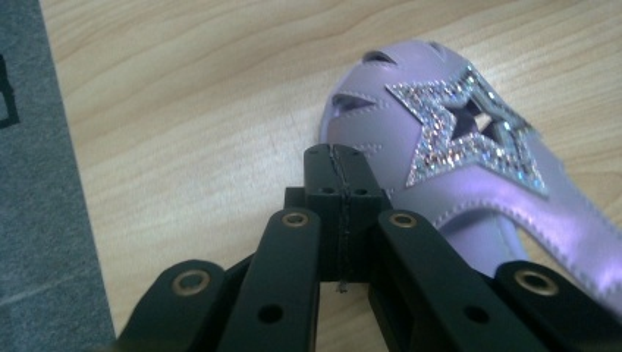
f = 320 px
- Report the depth value at the spot at pixel (330,277).
- Estimated at 8.4 cm.
- The spot at pixel (515,84): how much farther than the spot at pixel (112,279)?
- Roughly 3.2 cm.
- What's the depth of the spot at pixel (233,238) in this frame?
- 12.4 cm from the camera.
- Could you estimate how far the spot at pixel (197,188) is from the camera?
- Its depth is about 12.8 cm.
- Can you tell how far the spot at pixel (69,169) is from the camera?
- Approximately 76.5 cm.
- what depth is the spot at pixel (401,305) at
- It's roughly 7.0 cm from the lens.
